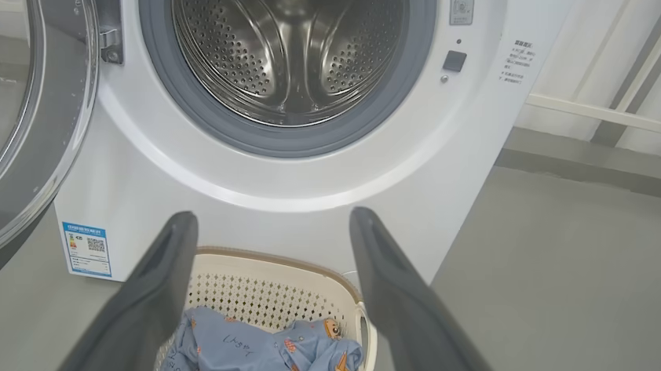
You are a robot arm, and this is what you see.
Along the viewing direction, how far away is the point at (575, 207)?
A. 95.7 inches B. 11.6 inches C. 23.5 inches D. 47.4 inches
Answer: D.
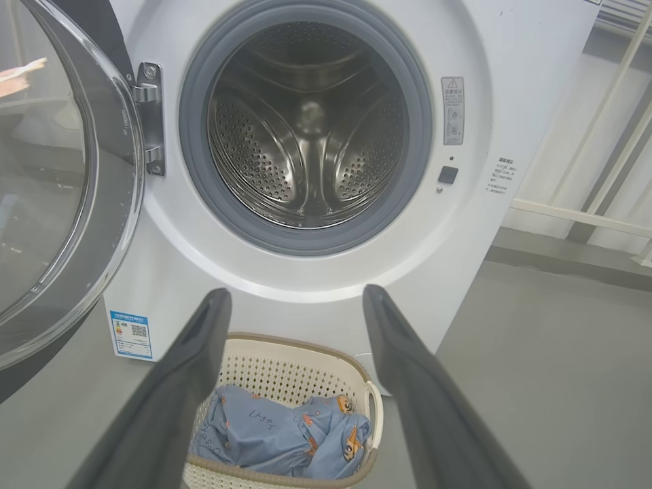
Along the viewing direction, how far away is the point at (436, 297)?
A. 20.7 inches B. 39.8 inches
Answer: A.
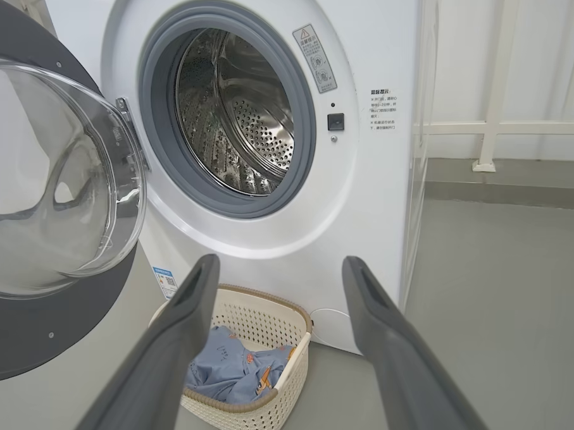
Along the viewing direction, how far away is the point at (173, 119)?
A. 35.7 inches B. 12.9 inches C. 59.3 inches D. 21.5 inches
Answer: D.
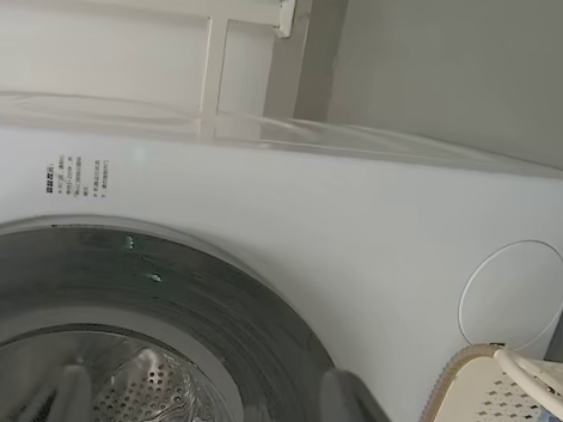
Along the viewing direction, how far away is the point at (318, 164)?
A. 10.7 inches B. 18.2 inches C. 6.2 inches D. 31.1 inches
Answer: B.
